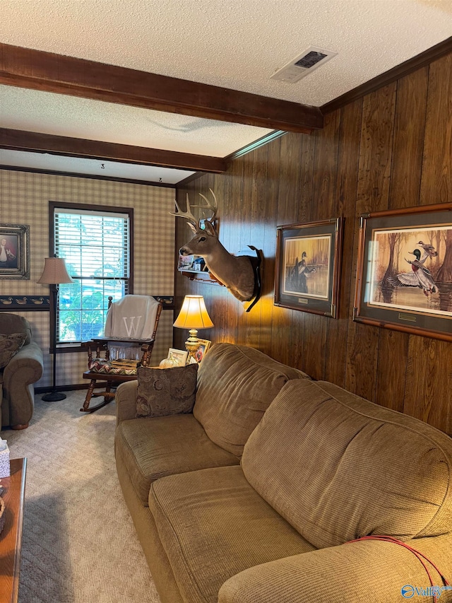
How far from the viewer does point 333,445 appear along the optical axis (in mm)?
1755

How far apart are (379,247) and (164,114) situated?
1.63 metres

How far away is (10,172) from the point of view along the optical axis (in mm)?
4543

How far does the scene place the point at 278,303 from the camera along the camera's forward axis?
2918 mm

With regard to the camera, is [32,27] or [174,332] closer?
[32,27]

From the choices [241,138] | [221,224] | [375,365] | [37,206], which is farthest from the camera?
[37,206]

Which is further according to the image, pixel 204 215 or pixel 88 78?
pixel 204 215

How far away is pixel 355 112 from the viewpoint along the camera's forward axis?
7.30ft

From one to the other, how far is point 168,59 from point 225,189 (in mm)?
1922

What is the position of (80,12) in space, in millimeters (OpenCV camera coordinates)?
(-550, -1095, 1596)

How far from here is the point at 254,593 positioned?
3.92 feet

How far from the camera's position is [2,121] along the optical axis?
118 inches

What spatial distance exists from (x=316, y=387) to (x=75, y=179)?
3922mm

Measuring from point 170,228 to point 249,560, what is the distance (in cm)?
438

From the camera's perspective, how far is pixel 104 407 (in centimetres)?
445

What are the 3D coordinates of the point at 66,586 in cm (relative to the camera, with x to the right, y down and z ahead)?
(-76, 135, 200)

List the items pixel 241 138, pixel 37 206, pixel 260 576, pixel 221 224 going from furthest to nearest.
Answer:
1. pixel 37 206
2. pixel 221 224
3. pixel 241 138
4. pixel 260 576

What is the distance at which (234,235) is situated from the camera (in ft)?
12.0

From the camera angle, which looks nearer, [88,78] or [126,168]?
[88,78]

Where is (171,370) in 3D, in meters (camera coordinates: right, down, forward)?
(-0.38, 0.49, 2.99)

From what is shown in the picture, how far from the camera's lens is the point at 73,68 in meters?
1.97

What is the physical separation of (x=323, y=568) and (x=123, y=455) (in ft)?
5.28

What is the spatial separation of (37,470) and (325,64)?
3.16 meters
